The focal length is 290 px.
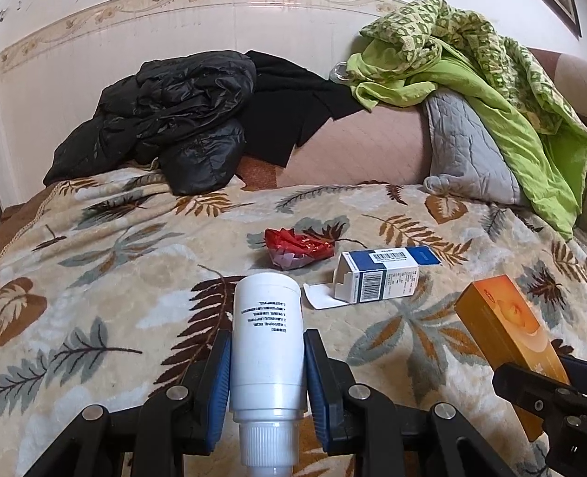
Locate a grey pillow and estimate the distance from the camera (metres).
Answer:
(470, 154), 0.539 metres

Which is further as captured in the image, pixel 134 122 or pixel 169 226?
pixel 134 122

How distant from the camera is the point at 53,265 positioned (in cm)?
28.5

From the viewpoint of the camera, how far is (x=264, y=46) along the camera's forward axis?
719 millimetres

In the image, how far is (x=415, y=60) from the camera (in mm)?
600

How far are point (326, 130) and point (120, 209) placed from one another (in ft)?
1.480

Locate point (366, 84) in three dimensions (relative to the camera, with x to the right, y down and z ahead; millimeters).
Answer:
(190, -392, 636)

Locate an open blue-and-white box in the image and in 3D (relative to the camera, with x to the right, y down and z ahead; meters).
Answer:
(384, 275), at (0.089, 0.035, 0.269)

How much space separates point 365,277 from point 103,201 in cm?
44.5

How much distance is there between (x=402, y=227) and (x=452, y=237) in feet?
0.291

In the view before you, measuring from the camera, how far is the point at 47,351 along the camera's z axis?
0.176 m

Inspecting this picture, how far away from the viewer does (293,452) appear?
8.3cm

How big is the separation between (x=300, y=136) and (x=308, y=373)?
1.842 feet

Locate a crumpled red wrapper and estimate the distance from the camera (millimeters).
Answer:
(298, 247), 309 millimeters

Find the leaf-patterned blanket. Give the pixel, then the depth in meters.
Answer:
[84,280], 0.276 meters

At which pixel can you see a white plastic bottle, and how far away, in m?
(268, 336), 0.100 m

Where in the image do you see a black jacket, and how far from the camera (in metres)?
[173,113], 0.496 metres

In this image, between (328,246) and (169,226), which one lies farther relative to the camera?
(169,226)

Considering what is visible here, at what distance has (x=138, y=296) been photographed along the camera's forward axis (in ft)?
0.785

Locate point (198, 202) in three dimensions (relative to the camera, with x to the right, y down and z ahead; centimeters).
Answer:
(-15.8, -6.2, 45.9)

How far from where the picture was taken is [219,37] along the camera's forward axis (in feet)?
2.207

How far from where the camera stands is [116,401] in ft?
0.508

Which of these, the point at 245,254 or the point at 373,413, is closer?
the point at 373,413
